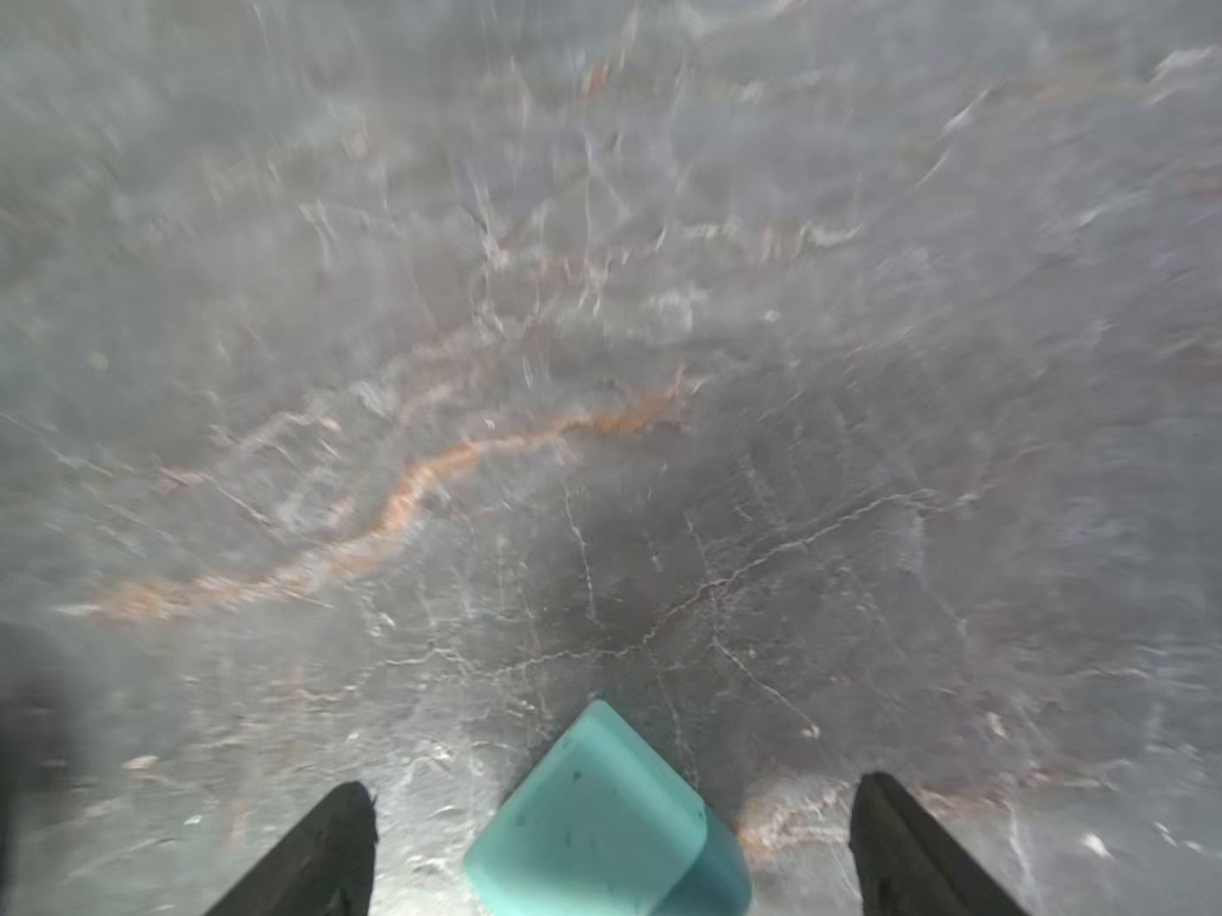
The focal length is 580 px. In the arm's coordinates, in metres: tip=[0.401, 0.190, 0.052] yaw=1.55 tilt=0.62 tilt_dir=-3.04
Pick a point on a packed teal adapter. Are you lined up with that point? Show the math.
Packed teal adapter: pixel (604, 866)
Going straight down, the gripper lands at: (617, 790)
Gap right in the image ≈ -0.003 m
Gap up in the image ≈ -0.013 m
Image right, in the arm's axes = (cos(yaw), sin(yaw)) = (cos(1.55), sin(1.55)) = (0.021, 1.000)
Image up, in the arm's axes = (-sin(yaw), cos(yaw)) = (-1.000, 0.021)
Move = gap right × image right + gap up × image up = -0.003 × (0.021, 1.000) + (-0.013) × (-1.000, 0.021) = (0.013, -0.003) m
Target = tip + move = (0.401, 0.190) + (0.013, -0.003) = (0.414, 0.187) m
Distance to move = √(0.013² + (-0.003)²) = 0.013 m
Lined up (within 0.02 m)? 0.013 < 0.02, so yes
